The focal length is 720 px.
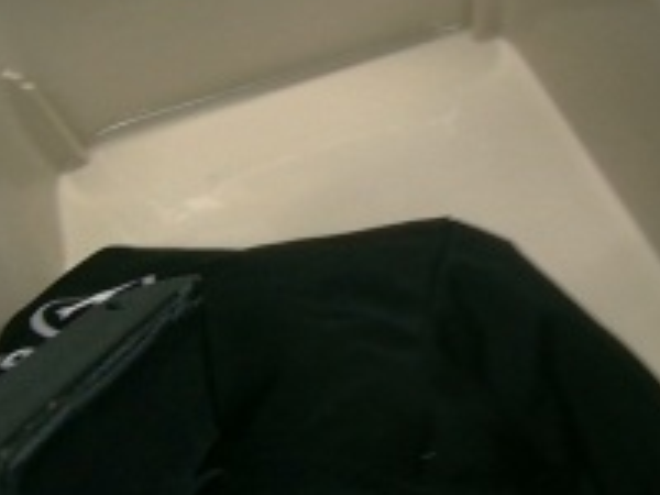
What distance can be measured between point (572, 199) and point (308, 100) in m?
0.107

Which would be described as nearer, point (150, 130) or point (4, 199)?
point (4, 199)

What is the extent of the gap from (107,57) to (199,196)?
2.15 inches

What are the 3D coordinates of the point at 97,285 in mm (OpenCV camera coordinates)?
(-60, 10, 206)

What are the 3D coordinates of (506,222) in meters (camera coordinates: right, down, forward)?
(0.059, -0.008, 0.233)

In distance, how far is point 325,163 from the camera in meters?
0.261

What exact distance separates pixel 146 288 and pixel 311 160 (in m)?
0.174

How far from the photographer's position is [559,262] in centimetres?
22.1

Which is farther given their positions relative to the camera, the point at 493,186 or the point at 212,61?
the point at 212,61

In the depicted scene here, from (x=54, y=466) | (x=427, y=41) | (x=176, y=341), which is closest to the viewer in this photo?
(x=54, y=466)

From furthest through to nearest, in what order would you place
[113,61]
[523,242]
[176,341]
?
[113,61] → [523,242] → [176,341]

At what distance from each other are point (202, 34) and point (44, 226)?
8.3 cm

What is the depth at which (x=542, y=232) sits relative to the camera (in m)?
0.228

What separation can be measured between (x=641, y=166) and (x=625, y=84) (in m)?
0.026

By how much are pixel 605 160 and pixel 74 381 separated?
0.197 metres

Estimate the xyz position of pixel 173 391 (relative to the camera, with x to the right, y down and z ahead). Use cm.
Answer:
(-1.8, 1.7, 9.0)

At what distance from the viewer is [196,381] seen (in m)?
0.096

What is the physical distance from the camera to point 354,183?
254 millimetres

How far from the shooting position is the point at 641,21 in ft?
0.606

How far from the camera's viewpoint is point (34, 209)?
0.254m

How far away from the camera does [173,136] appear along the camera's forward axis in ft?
0.912

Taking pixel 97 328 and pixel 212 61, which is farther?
pixel 212 61

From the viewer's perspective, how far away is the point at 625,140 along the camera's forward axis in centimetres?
21.2
